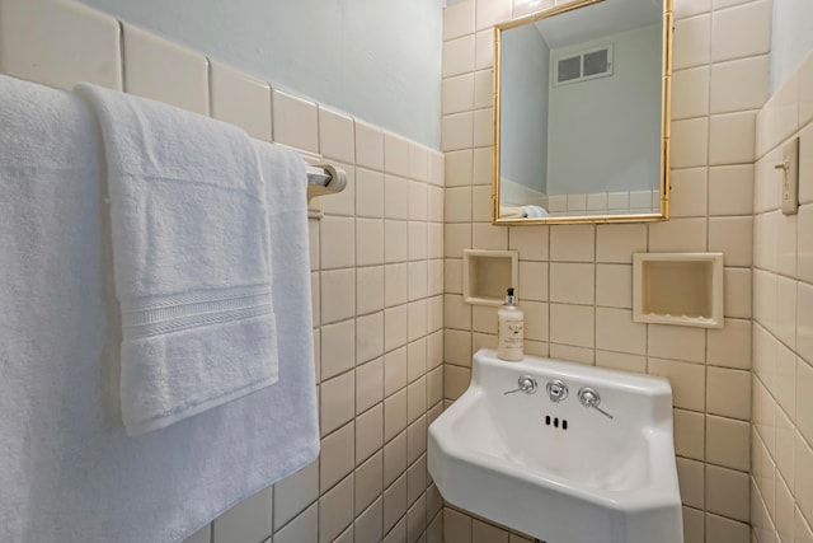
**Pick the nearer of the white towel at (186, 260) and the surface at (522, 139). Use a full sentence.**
In this photo, of the white towel at (186, 260) and the surface at (522, 139), the one closer to the camera is the white towel at (186, 260).

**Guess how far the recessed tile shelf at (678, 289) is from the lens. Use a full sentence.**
Along the camera's viewing axis, the recessed tile shelf at (678, 289) is 90.4 centimetres out.

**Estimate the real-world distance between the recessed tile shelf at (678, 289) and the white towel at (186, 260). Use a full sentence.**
The segment joining the recessed tile shelf at (678, 289) and the white towel at (186, 260) has a length of 85.8 centimetres.

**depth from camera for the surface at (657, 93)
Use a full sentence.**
Along the camera's viewing axis, the surface at (657, 93) is 87.8 centimetres out.

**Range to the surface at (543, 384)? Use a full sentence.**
From where the picture was taken, the surface at (543, 384) is about 94.3 centimetres away.

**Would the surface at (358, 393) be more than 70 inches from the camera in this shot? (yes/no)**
no

